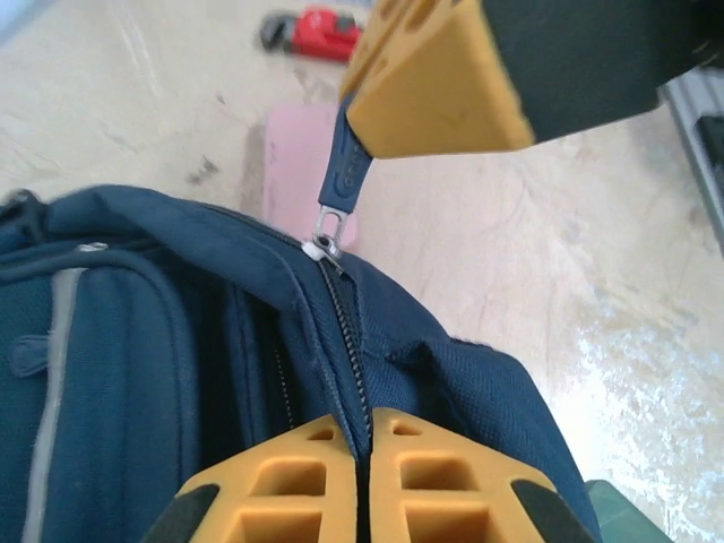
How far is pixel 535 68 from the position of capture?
8.9 centimetres

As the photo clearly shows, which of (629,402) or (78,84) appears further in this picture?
(78,84)

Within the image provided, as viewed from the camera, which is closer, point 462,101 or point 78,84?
point 462,101

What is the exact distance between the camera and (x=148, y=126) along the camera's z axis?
1.327ft

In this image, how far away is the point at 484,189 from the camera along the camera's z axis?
379mm

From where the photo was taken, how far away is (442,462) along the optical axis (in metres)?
0.07

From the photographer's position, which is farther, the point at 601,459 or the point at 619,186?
the point at 619,186

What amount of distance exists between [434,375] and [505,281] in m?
0.24

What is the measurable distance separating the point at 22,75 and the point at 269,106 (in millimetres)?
254

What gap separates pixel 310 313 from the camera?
0.296ft

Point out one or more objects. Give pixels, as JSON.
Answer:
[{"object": "student bag", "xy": [147, 328]}]

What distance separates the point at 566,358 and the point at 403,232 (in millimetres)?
147

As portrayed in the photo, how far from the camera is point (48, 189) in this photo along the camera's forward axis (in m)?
0.36

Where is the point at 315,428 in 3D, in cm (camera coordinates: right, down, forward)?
(-0.8, 2.9, 8.0)

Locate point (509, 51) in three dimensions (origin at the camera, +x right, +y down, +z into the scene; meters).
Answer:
(0.030, -0.043, 0.086)

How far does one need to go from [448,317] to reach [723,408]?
183 millimetres

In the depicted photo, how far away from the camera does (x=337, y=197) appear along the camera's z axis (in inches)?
4.65

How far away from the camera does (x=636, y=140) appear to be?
42.6cm
